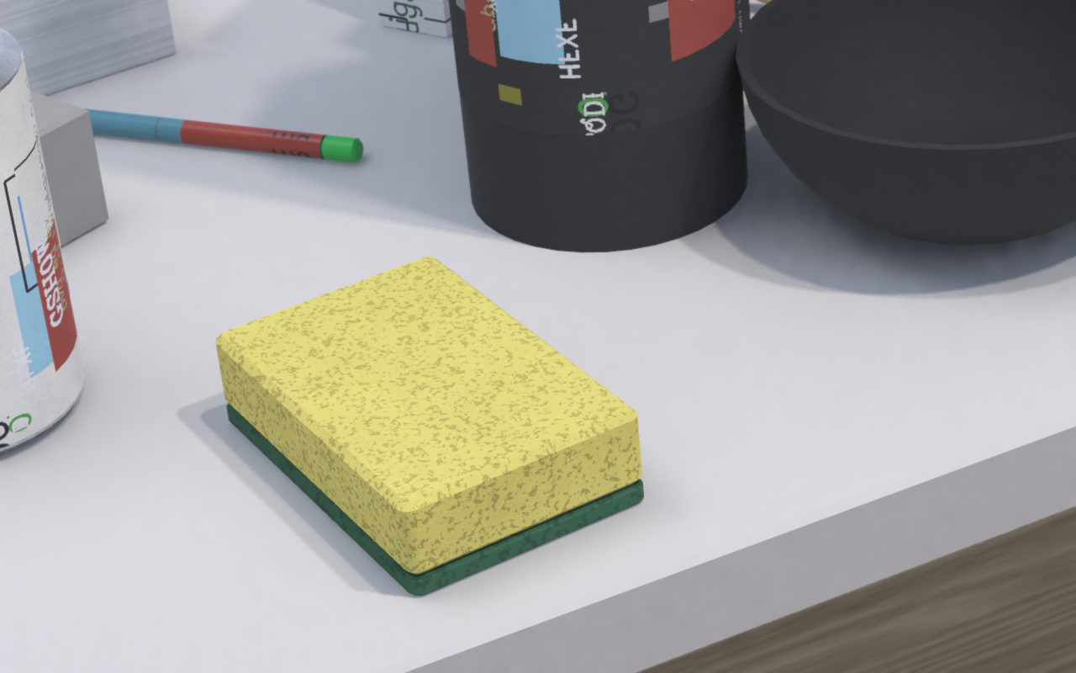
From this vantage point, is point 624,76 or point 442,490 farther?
point 624,76

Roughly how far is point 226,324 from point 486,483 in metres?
0.159

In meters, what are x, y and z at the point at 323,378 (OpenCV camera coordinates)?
(-0.057, 0.011, 0.759)

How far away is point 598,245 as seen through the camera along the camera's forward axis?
862mm

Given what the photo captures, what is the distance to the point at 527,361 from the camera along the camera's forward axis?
0.757 m

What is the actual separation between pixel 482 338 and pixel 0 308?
5.15 inches

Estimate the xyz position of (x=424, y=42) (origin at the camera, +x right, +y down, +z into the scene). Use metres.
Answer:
(-0.040, -0.104, 1.004)

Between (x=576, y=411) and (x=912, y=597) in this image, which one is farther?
(x=912, y=597)

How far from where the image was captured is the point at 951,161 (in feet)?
2.597

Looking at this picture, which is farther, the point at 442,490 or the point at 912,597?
the point at 912,597

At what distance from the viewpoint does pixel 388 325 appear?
78.0cm

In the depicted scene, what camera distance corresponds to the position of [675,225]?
0.863 metres

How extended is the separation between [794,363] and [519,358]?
0.087 m

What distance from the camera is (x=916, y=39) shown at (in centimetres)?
90.9

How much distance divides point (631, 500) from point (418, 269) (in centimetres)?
10.6

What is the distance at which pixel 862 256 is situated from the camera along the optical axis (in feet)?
2.779

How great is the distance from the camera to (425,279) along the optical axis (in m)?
0.800
